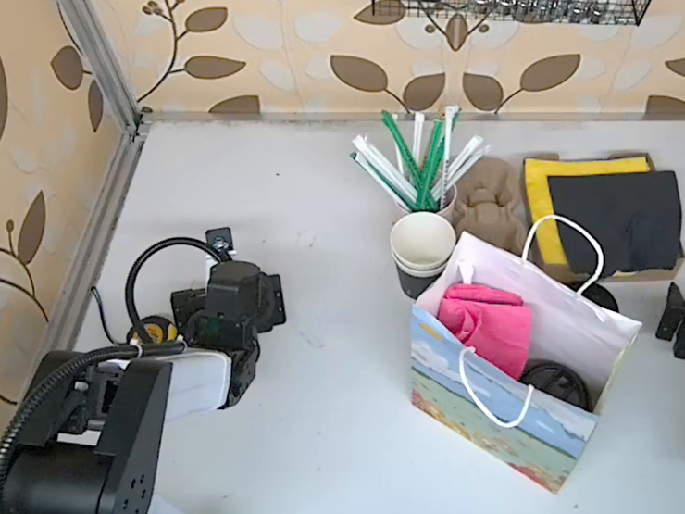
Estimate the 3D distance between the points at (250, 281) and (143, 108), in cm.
64.7
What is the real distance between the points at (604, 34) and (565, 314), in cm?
56.5
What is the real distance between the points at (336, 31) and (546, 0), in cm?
38.3
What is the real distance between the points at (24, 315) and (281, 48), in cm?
56.2
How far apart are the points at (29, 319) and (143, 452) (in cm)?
63.1
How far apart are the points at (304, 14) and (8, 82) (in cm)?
43.3
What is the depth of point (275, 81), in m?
1.207
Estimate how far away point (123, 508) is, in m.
0.457
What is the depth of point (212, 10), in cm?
109.7
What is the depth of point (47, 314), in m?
1.027
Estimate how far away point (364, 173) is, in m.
0.912
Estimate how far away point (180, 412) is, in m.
0.591
